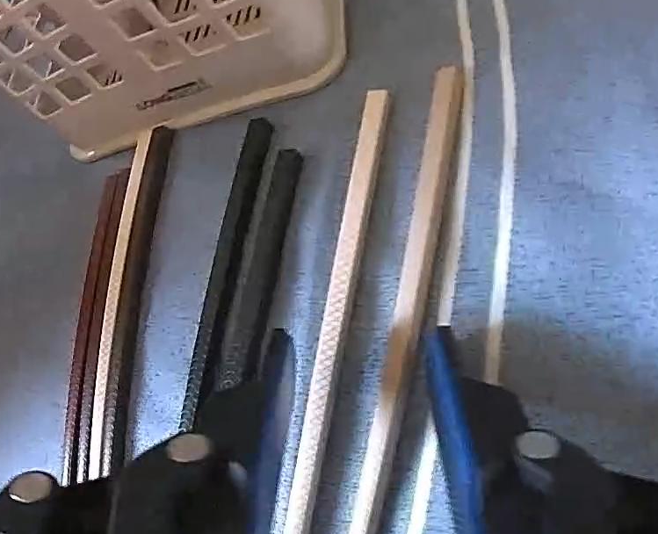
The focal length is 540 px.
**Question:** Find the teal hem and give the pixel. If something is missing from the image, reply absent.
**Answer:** absent

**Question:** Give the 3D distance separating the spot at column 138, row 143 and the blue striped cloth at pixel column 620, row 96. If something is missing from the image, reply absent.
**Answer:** Roughly 0.174 metres.

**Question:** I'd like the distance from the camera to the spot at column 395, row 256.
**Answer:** Roughly 0.150 metres.

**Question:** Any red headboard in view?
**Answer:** No.

